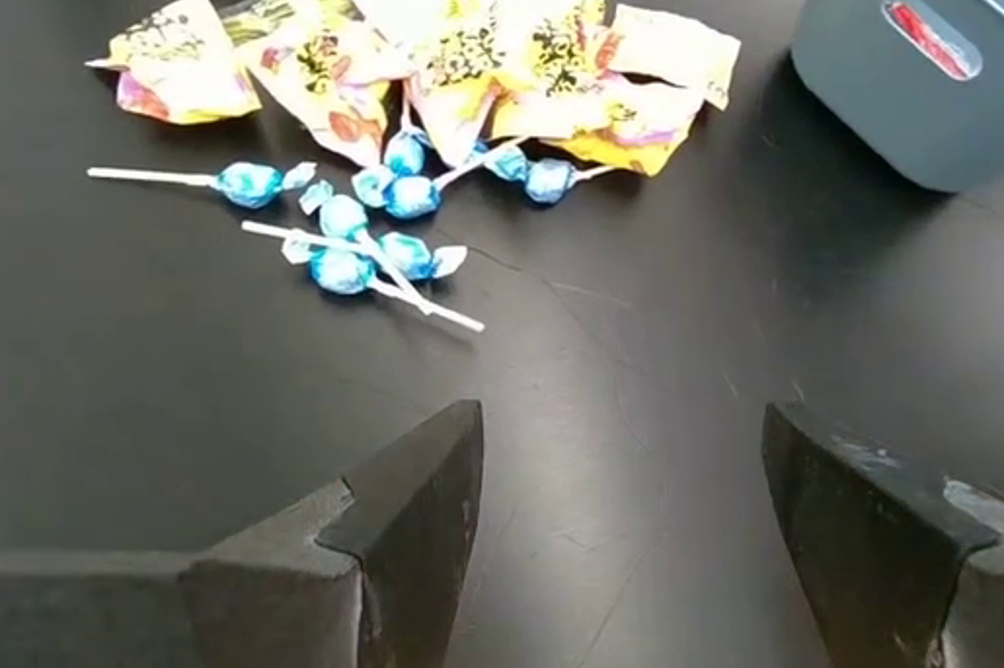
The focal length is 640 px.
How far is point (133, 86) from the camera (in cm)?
27.5
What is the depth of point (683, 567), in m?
0.267
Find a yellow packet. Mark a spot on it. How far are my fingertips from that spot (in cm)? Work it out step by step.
Where the fingertips would meet: at (623, 428), depth ≈ 10.9 cm
Yellow packet: at (184, 86), depth ≈ 27.5 cm
Ahead = object depth − fingertip depth = 27.5 − 10.9 = 16.6 cm
Right of the fingertips ≈ -17.6 cm
Down from the fingertips ≈ -12.1 cm
Distance = √(ahead² + right² + down²) = √(16.6² + (-17.6)² + (-12.1)²) = 27.1 cm
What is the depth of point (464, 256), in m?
0.304
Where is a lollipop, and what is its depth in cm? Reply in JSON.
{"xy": [248, 182], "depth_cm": 27.7}
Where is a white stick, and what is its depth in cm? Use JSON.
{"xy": [100, 172], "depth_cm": 27.8}
